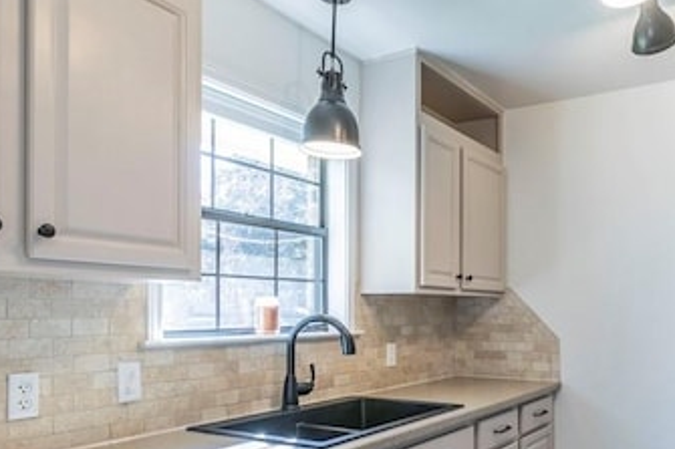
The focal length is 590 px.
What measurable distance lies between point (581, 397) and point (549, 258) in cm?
78

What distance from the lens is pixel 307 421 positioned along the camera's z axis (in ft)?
7.38

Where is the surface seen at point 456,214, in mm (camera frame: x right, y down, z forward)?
(590, -47, 2876)

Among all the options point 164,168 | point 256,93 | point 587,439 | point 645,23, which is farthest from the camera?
point 587,439

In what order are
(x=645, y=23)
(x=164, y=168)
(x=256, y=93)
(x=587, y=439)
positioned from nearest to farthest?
(x=164, y=168) < (x=645, y=23) < (x=256, y=93) < (x=587, y=439)

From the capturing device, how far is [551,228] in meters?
3.13

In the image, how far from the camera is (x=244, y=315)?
235 cm

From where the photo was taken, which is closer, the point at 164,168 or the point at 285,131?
the point at 164,168

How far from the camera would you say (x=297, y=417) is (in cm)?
221

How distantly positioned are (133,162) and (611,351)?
239cm

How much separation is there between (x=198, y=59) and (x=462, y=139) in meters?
1.57

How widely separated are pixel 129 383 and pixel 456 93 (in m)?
2.10

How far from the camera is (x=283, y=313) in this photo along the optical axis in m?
2.53

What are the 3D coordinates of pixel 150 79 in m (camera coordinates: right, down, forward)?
(-0.44, -0.35, 1.65)

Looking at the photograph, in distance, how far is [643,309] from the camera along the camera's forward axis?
275 centimetres

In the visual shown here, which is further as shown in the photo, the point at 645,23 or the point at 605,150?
the point at 605,150

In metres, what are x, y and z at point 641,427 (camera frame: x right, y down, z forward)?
(1.53, 1.02, 2.67)

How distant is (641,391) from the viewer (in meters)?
2.69

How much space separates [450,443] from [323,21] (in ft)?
5.72

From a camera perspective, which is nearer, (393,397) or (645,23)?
(645,23)

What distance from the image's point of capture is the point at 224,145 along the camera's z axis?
237cm

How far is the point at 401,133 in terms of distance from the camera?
8.91 ft

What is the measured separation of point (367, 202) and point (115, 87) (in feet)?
4.59
